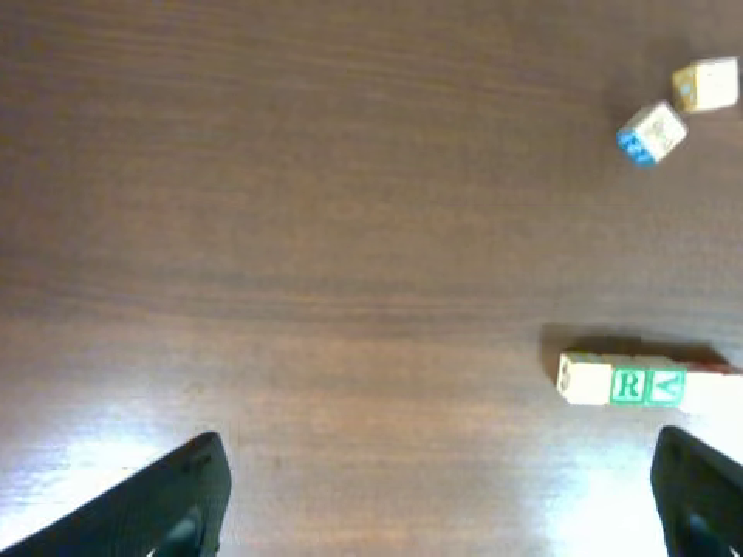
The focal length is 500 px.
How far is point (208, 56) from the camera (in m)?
0.346
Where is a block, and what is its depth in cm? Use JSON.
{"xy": [653, 132], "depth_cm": 35.3}
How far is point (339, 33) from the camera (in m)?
0.353
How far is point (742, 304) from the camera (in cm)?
41.1
